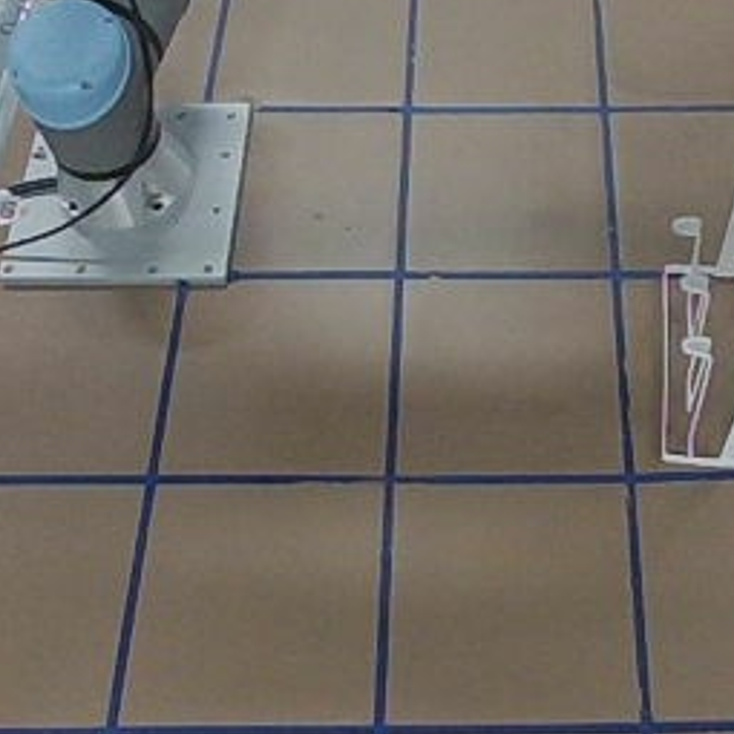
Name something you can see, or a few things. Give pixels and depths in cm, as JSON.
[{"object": "white wire cup rack", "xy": [726, 358], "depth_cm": 111.8}]
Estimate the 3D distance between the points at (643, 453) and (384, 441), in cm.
26.3
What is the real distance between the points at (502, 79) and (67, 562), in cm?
74.1
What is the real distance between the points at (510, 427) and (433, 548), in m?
0.15
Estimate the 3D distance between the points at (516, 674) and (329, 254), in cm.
50.2
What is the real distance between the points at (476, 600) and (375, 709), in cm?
13.3
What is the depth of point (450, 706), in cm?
95.4
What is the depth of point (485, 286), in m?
1.18
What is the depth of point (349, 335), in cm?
114.5
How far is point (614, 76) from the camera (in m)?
1.32
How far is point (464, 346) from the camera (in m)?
1.14
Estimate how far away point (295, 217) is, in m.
1.22
